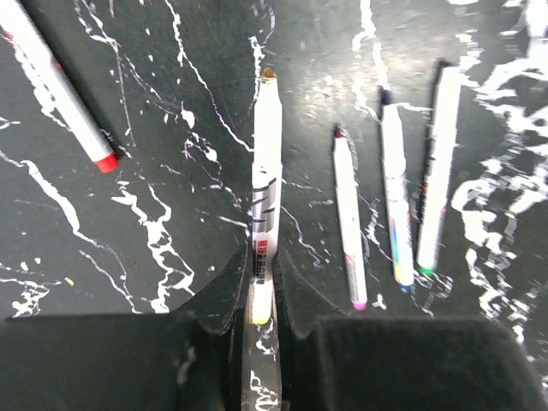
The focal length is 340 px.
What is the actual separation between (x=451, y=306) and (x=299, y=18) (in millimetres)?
227

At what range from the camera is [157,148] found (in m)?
0.173

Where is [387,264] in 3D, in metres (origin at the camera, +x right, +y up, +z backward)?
(0.080, -0.038, -0.224)

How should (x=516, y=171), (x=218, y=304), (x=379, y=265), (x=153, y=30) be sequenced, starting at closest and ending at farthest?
(x=218, y=304)
(x=153, y=30)
(x=516, y=171)
(x=379, y=265)

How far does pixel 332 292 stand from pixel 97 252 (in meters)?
0.159

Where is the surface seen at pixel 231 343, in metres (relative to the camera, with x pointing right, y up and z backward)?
(-0.005, -0.019, -0.046)

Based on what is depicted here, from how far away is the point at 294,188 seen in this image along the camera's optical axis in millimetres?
189

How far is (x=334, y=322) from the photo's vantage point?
34mm

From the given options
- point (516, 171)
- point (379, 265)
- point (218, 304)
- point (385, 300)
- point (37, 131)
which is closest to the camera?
point (218, 304)

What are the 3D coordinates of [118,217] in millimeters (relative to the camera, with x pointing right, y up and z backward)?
(-88, -6, -197)

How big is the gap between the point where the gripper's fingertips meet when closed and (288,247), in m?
0.066

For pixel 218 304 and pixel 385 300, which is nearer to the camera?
pixel 218 304

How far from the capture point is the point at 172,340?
0.107ft

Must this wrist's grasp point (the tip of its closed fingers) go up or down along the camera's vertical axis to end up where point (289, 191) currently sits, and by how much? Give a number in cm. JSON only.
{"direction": "up", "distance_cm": 2.8}

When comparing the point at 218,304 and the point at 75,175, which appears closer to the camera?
the point at 218,304

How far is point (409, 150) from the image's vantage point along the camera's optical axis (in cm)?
17.7

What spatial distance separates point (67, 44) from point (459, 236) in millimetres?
237

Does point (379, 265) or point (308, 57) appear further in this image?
point (379, 265)

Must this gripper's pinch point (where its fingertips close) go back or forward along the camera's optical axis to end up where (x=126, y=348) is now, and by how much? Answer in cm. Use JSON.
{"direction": "back", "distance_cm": 11.7}

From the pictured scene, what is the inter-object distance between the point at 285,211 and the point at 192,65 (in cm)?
9.2

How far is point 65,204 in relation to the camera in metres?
0.191

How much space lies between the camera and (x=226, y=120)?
165 millimetres

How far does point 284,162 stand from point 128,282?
137 mm

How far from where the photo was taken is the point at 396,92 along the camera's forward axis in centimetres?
16.0

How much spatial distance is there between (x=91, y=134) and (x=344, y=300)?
19.2cm

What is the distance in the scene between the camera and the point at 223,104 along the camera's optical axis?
0.161 meters

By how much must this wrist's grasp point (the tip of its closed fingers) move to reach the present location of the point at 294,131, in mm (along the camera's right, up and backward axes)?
(15, 57, -20)
